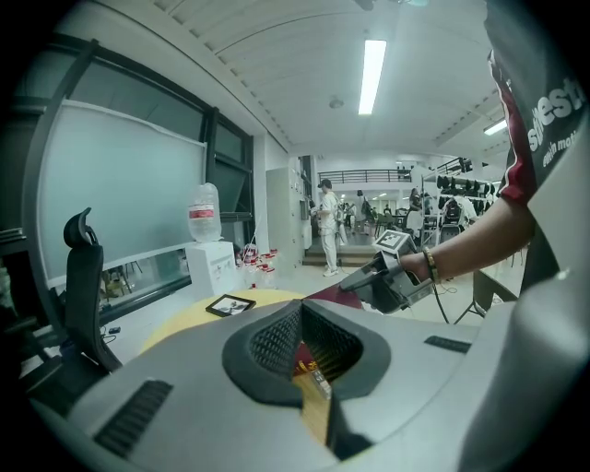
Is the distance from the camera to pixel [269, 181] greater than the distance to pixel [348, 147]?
No.
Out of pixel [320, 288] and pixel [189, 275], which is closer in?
Pixel [189, 275].
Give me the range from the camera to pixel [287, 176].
2.12 meters.
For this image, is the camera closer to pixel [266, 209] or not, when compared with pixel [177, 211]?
No.
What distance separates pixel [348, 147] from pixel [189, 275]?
3.84 meters.
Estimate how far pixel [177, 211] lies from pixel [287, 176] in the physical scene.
1.59 meters.
